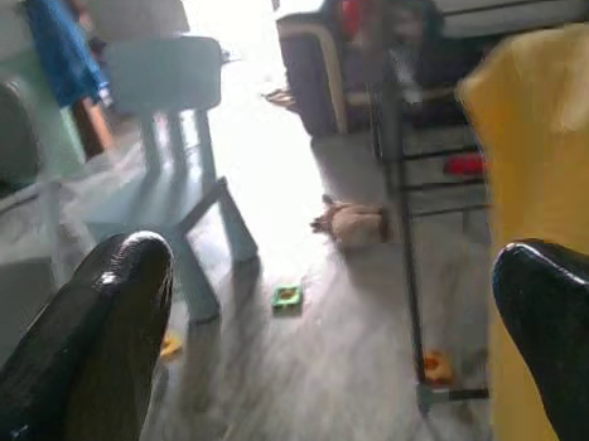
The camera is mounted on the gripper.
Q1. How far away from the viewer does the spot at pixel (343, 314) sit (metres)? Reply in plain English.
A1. The camera is separated from the spot at pixel (343, 314) by 1.225 metres.

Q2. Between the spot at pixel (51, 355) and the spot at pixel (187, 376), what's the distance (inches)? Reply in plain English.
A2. The spot at pixel (51, 355) and the spot at pixel (187, 376) are 45.9 inches apart.

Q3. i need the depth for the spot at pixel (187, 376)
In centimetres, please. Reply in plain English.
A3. The z-distance from the camera to the spot at pixel (187, 376) is 115.8 centimetres.

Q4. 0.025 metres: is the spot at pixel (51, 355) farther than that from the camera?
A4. yep

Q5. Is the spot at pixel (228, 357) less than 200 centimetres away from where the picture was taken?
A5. yep

